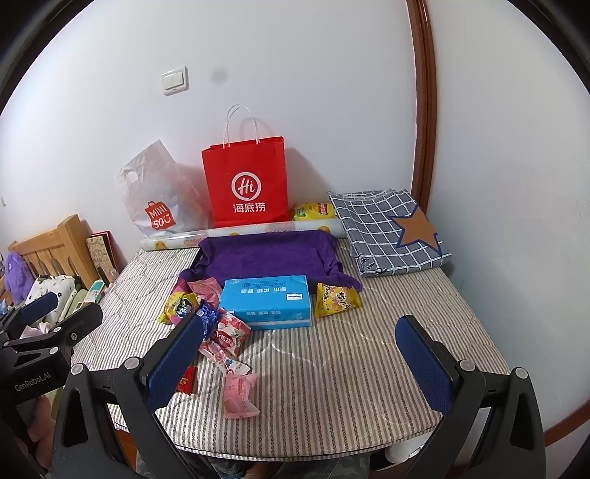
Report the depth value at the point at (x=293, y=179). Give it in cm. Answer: 71.5 cm
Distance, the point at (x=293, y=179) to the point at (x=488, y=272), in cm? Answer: 64.7 cm
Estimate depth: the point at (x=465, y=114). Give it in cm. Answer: 41.2 cm
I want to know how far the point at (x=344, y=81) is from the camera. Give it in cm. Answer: 54.2 cm
